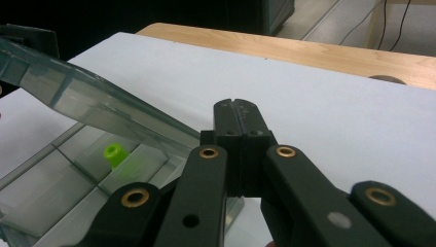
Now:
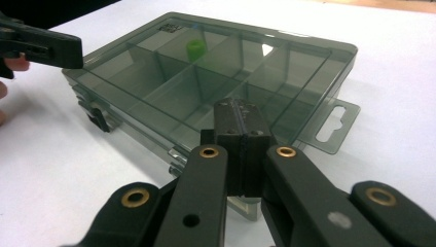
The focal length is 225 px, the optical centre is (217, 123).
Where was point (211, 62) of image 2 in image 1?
[122, 175]
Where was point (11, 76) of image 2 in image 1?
out of view
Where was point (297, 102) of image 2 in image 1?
out of view
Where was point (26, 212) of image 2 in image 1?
out of view
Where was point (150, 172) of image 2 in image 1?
out of view
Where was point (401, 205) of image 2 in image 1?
on the gripper
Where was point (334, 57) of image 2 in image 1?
hidden
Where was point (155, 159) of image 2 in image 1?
out of view
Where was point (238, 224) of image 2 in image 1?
out of view
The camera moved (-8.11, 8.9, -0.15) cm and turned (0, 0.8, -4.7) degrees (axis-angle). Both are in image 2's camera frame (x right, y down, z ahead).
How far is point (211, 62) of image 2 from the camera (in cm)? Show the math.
Match in image 1: (122, 175)
Lens distortion: small
Corrected for the turn = (122, 175) rotated by (0, -0.8, 4.7) degrees = (114, 167)
Disparity in y = 167 − 62 = 105 px
Pixels from centre = 167 − 123 = 44 px
Depth = (focal length × move down − pixels from centre × move ahead) / disparity = (225 × 8.9 − 44 × (-0.15)) / 105 = (2002.5 − (-6.6)) / 105 = 2009.1 / 105 = 19.1 cm
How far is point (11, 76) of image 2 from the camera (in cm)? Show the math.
Match in image 1: out of view, so can't triangulate
Depth by eye ≈ 21.2 cm
